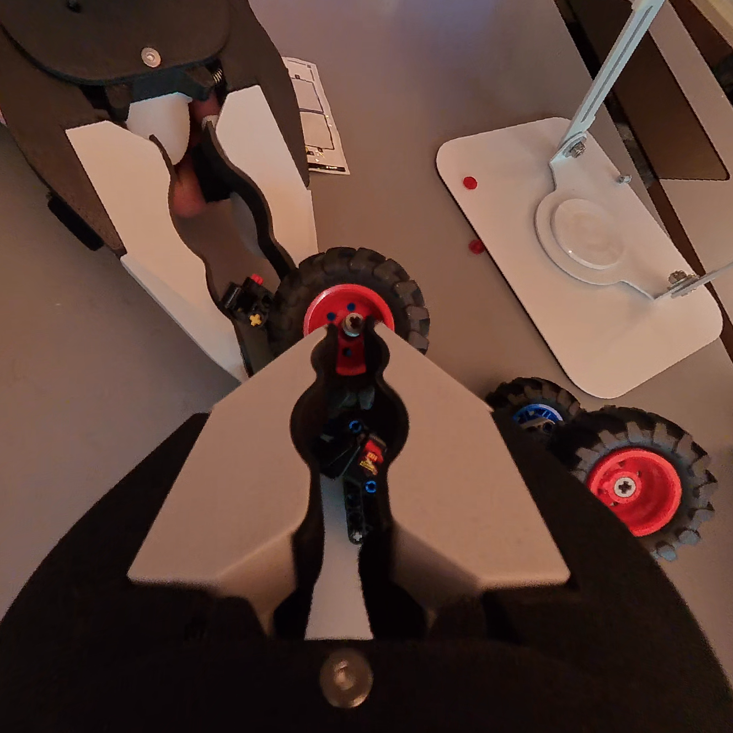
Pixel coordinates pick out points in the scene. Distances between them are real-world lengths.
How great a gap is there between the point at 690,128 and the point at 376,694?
0.58m

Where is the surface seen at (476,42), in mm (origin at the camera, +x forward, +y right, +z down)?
(411, 100, -296)

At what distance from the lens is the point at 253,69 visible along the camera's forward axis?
165mm

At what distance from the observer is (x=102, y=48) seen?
0.453 feet

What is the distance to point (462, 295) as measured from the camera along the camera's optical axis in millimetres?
304

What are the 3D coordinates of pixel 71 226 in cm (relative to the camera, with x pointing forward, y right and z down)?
(17.3, -11.7, -5.6)

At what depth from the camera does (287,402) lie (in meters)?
0.10

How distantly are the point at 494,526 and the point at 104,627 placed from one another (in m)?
0.06

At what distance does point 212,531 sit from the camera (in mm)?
69

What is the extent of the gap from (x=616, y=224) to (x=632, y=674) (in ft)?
1.22

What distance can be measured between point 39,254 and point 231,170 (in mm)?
146

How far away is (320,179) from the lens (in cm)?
30.6

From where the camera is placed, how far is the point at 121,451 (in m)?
0.21

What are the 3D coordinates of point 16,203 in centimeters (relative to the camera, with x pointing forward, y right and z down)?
(24.2, -19.5, -9.1)

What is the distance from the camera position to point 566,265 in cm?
32.9

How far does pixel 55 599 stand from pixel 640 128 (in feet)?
1.77

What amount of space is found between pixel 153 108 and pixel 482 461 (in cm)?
17.3

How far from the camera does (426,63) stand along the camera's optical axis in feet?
1.25
